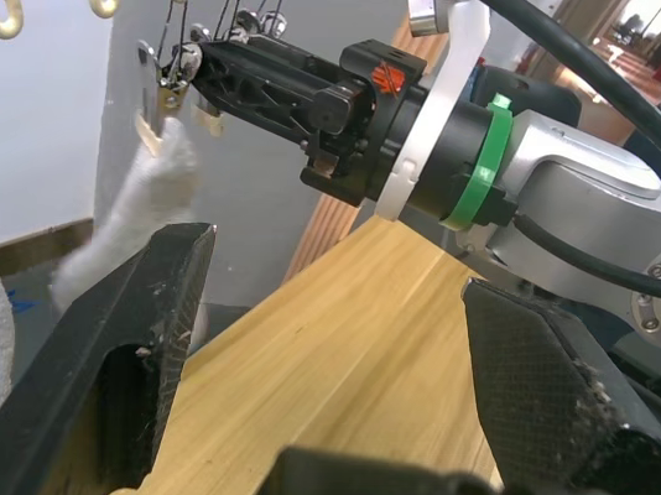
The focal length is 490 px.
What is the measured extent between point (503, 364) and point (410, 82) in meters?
0.11

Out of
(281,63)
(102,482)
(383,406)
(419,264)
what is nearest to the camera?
(102,482)

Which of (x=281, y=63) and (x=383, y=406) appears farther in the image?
(x=383, y=406)

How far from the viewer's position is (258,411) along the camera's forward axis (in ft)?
1.25

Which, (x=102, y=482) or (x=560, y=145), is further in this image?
(x=560, y=145)

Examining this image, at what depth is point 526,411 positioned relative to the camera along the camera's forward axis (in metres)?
0.08

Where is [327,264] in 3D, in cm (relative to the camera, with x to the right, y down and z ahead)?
(-0.4, 1.9, 54.2)

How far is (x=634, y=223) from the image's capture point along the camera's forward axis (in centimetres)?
17.2

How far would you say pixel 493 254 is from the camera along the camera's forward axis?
19.3 centimetres

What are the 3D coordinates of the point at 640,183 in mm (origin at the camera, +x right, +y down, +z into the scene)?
(109, -22, 172)

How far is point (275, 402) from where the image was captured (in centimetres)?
39.0

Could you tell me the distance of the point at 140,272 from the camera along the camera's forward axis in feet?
0.23

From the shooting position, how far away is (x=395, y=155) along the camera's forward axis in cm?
17.0

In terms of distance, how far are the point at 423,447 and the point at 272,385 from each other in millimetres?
131

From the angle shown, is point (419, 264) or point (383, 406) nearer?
point (383, 406)

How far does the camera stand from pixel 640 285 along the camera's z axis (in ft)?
0.54

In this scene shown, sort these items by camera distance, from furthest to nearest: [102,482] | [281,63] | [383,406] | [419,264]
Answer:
[419,264] > [383,406] > [281,63] > [102,482]

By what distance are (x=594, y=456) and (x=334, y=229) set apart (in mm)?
518

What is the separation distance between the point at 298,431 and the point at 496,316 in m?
0.32

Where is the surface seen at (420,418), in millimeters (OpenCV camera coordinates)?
(74, 141, 399)

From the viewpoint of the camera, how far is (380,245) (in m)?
0.58

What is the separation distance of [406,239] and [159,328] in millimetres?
543

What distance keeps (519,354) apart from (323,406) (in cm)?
33.6
